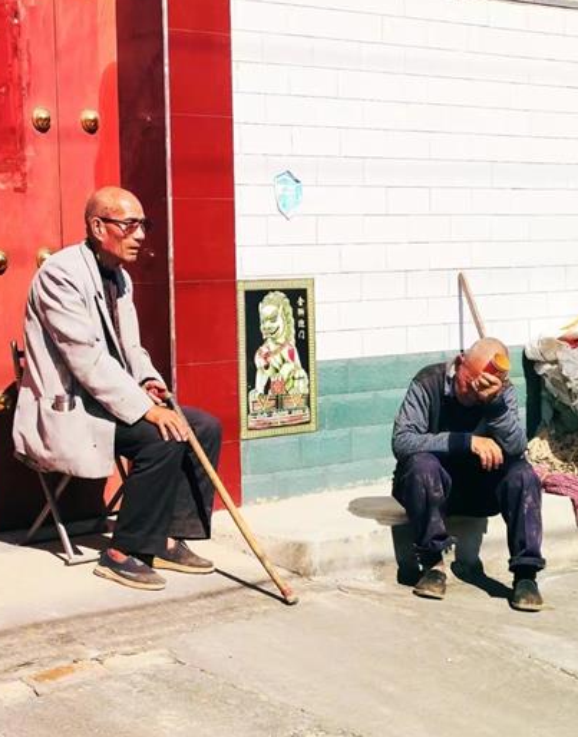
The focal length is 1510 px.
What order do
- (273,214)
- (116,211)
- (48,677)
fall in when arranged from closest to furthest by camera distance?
(48,677), (116,211), (273,214)

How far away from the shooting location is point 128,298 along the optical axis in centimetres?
640

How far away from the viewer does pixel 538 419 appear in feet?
28.5

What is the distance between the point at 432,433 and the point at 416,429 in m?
0.10

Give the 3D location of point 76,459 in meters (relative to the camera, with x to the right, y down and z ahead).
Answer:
(-0.84, 0.36, 6.02)

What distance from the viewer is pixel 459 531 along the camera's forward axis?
6.97 m

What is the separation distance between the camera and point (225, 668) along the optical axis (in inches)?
208

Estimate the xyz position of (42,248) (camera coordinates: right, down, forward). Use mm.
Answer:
(-1114, -541, 6839)

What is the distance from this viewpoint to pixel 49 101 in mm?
6890

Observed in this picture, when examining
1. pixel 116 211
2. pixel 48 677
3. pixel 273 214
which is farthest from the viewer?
pixel 273 214

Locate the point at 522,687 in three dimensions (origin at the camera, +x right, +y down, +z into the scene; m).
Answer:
(0.83, 1.14, 5.35)

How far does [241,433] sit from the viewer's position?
728 centimetres

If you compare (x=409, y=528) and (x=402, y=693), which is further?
(x=409, y=528)

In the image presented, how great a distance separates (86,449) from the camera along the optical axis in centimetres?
603

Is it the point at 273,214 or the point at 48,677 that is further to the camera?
the point at 273,214

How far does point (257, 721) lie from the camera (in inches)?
189

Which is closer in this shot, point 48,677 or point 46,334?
point 48,677

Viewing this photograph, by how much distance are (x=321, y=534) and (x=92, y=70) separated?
7.84 feet

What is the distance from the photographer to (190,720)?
4.77 meters

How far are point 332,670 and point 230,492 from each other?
198cm

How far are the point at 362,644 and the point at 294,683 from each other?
542 millimetres

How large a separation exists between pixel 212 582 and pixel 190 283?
1533mm

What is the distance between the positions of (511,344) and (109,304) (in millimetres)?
2953
